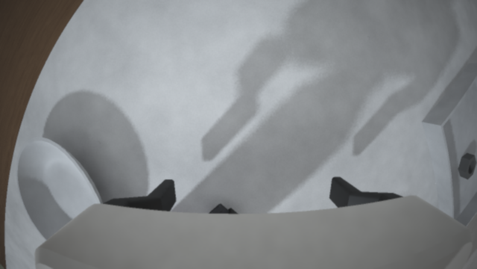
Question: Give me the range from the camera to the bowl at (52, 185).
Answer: 14.8 centimeters

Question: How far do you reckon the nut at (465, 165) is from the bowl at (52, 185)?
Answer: 44.1 centimeters

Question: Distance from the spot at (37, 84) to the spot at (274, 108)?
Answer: 22.0 centimeters

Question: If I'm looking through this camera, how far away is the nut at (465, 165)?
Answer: 14.1 centimeters

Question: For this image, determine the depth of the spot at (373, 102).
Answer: 14.2 centimeters

